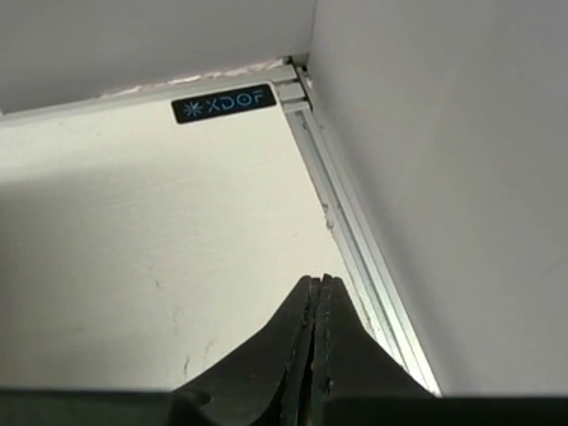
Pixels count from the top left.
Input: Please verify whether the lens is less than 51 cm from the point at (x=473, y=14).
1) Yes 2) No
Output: 1
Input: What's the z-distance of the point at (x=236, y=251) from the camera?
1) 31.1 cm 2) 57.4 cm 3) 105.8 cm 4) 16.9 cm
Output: 2
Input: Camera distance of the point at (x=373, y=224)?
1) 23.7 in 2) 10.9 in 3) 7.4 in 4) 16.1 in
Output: 1
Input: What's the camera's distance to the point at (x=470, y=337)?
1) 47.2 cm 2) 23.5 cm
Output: 1
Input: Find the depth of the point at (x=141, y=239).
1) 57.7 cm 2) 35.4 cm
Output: 1
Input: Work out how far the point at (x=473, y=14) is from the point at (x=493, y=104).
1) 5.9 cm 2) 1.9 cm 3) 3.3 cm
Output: 1
